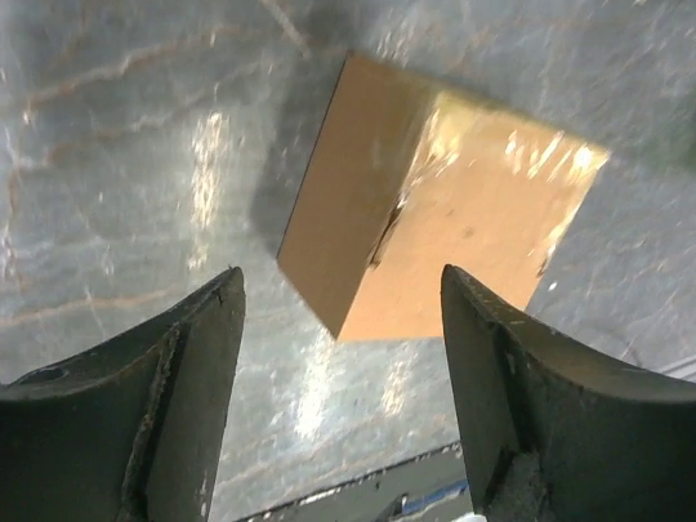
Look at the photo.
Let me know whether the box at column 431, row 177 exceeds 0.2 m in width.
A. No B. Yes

A

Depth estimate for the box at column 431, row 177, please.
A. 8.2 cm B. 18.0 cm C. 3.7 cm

B

